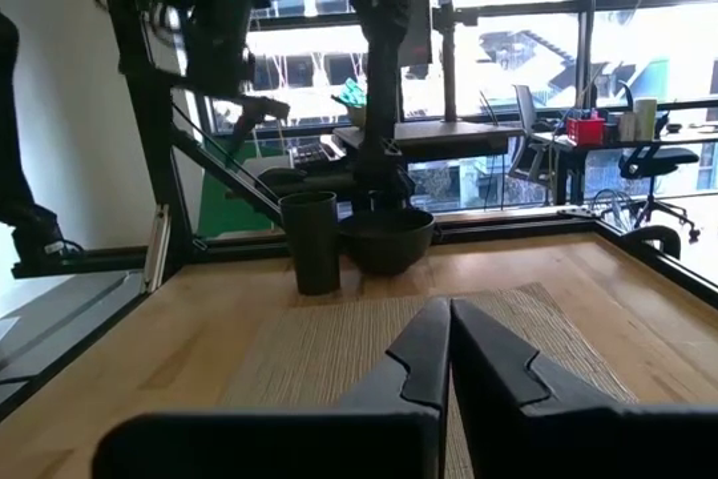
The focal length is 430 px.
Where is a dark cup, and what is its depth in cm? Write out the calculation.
Location: (311, 240)
Opposite edges: (289, 246), (339, 240)
Span in pixels = √((339 − 289)² + (246 − 240)²) = 50 px
Physical span ≈ 6.7 cm
Distance = focal length × physical span / span in pixels = 430 × 6.7 / 50 = 57.6 cm
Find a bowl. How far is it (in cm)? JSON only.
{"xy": [386, 240], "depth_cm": 60.6}
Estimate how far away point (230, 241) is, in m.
0.776
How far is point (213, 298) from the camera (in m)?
0.599
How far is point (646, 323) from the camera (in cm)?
47.2
